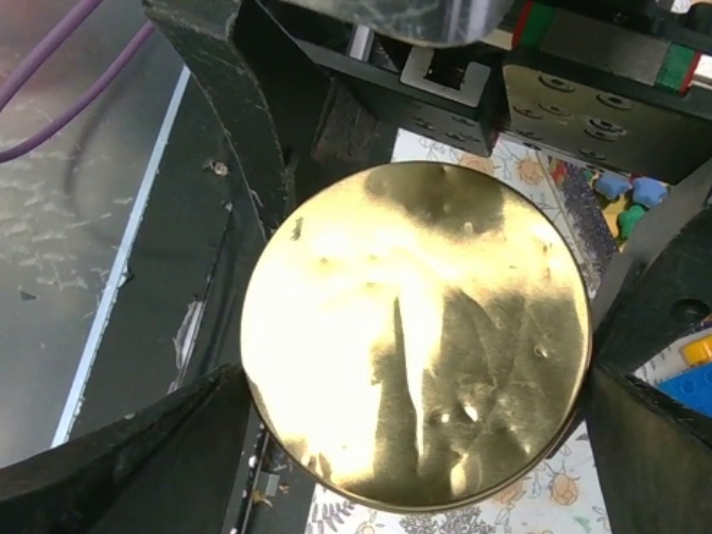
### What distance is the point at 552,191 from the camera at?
approximately 43.9cm

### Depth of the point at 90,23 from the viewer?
approximately 51.1cm

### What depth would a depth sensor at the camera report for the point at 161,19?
approximately 12.5cm

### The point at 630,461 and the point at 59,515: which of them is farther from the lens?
the point at 630,461

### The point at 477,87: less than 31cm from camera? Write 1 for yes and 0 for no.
1

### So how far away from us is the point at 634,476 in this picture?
approximately 10.5cm

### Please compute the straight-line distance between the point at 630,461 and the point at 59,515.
approximately 9.1cm

